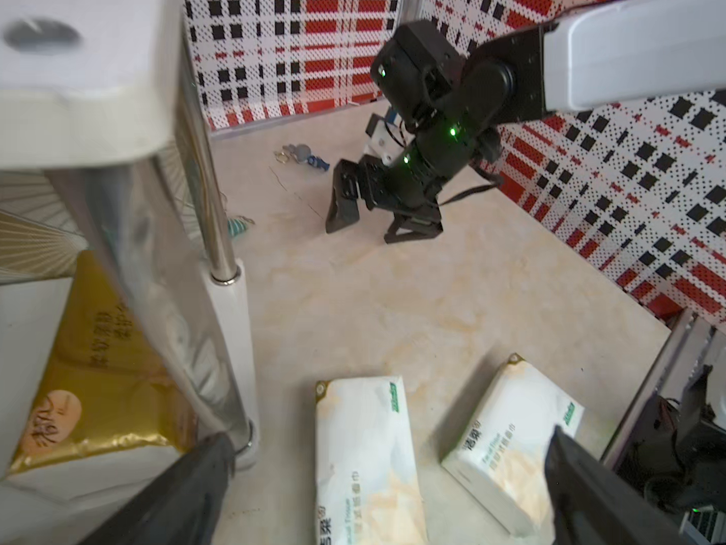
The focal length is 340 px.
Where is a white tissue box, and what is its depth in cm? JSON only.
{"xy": [495, 462], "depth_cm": 31.3}
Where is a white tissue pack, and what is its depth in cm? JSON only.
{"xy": [369, 500], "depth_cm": 27.5}
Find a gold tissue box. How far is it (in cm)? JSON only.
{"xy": [111, 419], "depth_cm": 20.5}
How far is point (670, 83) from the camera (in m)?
0.206
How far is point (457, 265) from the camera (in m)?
0.535
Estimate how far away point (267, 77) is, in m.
0.664
